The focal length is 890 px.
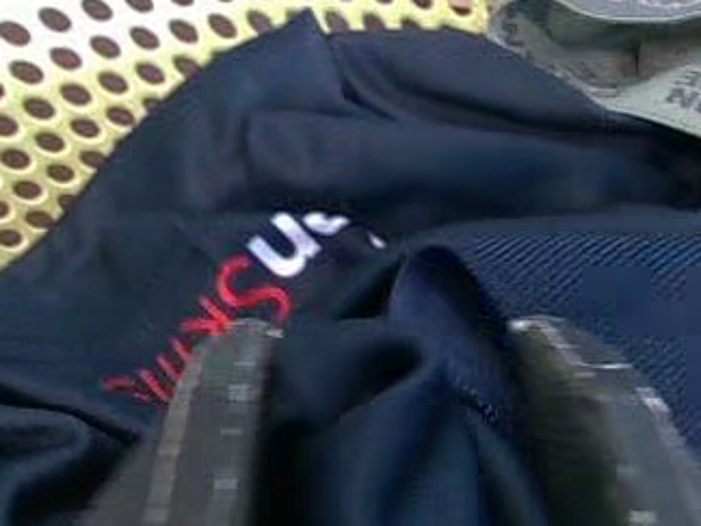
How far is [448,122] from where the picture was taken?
0.162m

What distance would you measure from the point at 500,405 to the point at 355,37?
99 millimetres

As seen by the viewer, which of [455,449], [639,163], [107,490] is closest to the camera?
[107,490]

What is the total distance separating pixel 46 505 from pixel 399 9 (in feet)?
0.512

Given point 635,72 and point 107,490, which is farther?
point 635,72

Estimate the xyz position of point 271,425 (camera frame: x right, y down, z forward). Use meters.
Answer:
(-0.008, 0.017, 0.094)

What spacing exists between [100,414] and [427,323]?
0.150 ft

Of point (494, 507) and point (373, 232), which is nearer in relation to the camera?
point (494, 507)

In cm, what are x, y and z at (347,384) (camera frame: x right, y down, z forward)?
(0.0, 1.4, 10.3)

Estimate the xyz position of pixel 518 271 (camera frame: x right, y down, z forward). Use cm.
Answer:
(2.2, 0.1, 11.9)

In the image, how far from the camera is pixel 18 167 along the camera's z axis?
20.6cm

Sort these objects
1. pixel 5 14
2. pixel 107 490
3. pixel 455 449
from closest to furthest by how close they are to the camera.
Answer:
pixel 107 490 → pixel 455 449 → pixel 5 14

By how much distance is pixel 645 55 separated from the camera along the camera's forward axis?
0.164 meters

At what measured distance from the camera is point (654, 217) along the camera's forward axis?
4.96 inches

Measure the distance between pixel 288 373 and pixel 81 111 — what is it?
13.1 cm

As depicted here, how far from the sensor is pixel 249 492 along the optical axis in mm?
79

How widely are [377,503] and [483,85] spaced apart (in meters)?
0.094

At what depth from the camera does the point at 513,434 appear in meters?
0.101

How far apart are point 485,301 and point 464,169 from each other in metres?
0.042

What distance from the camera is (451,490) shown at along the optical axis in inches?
3.67

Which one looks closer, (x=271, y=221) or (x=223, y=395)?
(x=223, y=395)

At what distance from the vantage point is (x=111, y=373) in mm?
136

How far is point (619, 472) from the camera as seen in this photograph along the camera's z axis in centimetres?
7.9
